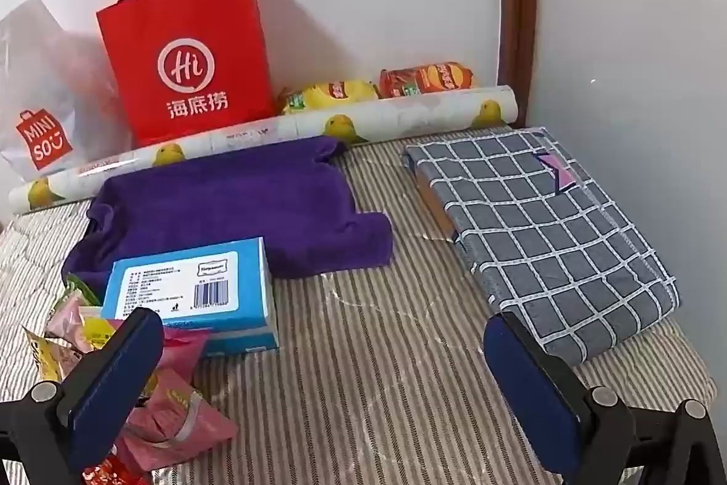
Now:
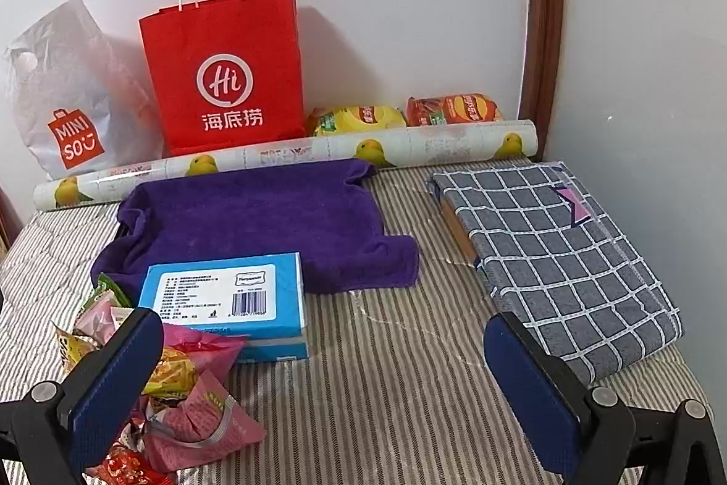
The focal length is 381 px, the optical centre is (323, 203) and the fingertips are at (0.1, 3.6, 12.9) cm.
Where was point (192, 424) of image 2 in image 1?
[156, 424]
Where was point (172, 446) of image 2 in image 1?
[143, 446]
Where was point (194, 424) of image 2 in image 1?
[159, 424]
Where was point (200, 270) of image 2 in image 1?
[162, 263]
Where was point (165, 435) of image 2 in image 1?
[134, 436]
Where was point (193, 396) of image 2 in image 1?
[157, 394]
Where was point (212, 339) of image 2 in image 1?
[175, 334]
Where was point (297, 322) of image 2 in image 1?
[261, 311]
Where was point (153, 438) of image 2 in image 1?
[125, 439]
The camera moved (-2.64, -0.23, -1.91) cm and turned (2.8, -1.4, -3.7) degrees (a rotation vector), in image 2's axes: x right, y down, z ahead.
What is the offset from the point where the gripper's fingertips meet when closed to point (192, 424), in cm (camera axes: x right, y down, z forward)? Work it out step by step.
Same point in image 1: (156, 424)
Lens distortion: too large to triangulate
Depth ≈ 23.1 cm
Right of the camera ≈ -9.6 cm
Down from the camera ≈ 16.1 cm
From the fingertips = (right, down, depth) - fingertips = (-9.6, 16.1, 23.1) - (0.1, 3.6, 12.9) = (-9.7, 12.5, 10.2) cm
Between the fingers? no
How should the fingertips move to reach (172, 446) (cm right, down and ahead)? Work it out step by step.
Same point in image 1: (143, 446)
Lens distortion: too large to triangulate
Depth ≈ 23.6 cm
Right of the camera ≈ -11.8 cm
Down from the camera ≈ 19.0 cm
From the fingertips = (right, down, depth) - fingertips = (-11.8, 19.0, 23.6) - (0.1, 3.6, 12.9) = (-11.9, 15.4, 10.7) cm
Between the fingers? no
